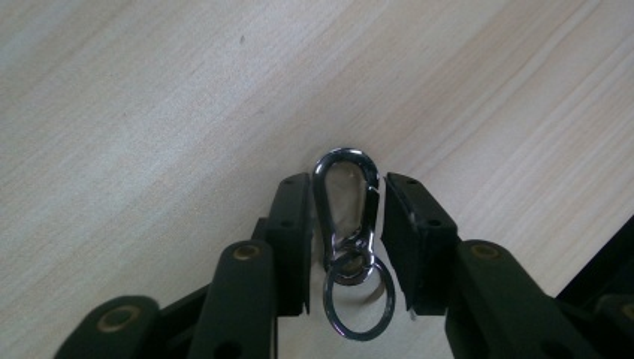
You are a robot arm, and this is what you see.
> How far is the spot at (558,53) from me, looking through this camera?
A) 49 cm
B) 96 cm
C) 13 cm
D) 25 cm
C)
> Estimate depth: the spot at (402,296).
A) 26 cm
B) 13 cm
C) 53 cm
B)
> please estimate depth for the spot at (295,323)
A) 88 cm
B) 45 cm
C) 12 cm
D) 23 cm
C)
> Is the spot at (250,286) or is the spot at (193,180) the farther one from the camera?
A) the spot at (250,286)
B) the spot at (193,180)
B)
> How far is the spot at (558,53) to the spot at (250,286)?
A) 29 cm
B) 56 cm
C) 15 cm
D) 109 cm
C)
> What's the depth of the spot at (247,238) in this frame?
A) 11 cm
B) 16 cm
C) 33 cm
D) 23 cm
A)
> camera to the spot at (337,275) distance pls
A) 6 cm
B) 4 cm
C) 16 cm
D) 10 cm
D)
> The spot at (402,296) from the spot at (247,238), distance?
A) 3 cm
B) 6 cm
B)
